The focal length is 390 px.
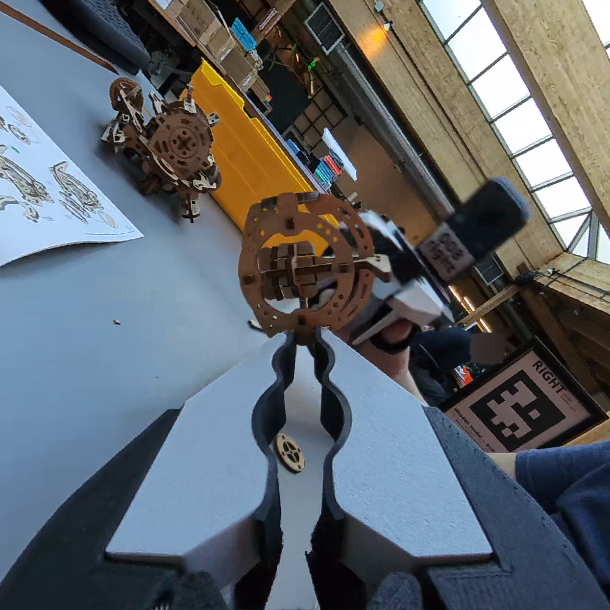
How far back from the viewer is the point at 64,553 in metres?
0.059

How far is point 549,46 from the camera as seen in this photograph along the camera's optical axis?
155.91 inches

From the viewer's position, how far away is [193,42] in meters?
3.623

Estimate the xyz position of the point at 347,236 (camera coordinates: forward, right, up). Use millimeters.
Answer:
(155, 16, 24)

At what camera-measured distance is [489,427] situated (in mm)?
930

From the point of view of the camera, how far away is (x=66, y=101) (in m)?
0.374

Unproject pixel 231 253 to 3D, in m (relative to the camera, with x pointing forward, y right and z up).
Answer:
(0.468, -0.084, 0.054)

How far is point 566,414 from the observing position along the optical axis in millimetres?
878

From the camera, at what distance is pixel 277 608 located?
160 mm

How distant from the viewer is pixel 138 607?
5.1 cm

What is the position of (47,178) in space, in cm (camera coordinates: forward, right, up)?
(25.1, -15.2, 7.2)

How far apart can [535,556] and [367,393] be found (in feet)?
0.160

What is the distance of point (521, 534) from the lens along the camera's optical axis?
6.1cm
